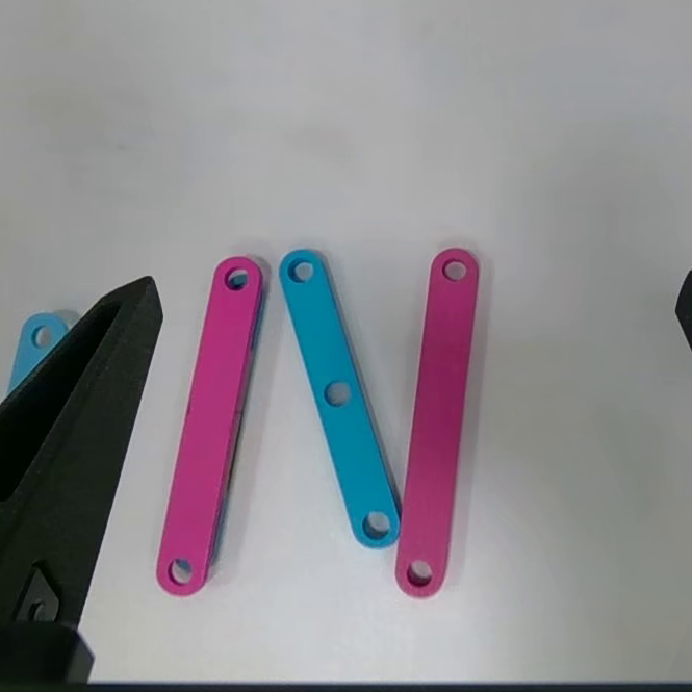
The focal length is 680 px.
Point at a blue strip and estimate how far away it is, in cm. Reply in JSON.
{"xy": [308, 292], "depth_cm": 26.3}
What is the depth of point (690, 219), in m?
0.251
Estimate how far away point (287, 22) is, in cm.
29.2
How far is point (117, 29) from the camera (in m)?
0.305
